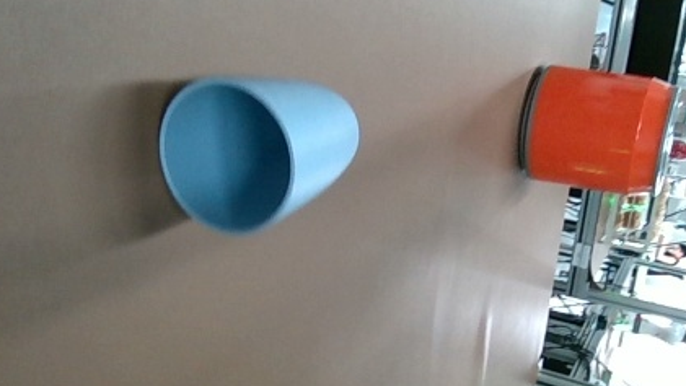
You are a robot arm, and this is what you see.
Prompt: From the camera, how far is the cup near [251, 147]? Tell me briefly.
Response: Somewhere near 360 millimetres.

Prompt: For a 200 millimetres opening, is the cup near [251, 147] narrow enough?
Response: yes

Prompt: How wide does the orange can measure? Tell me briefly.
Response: 199 millimetres wide.

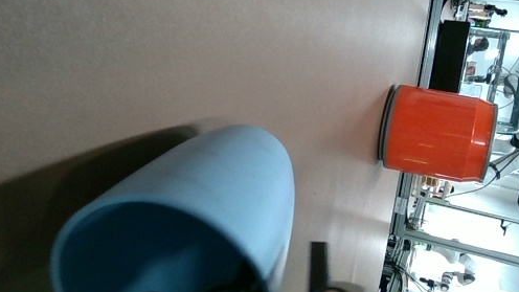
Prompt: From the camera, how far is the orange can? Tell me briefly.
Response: Somewhere near 758 millimetres.

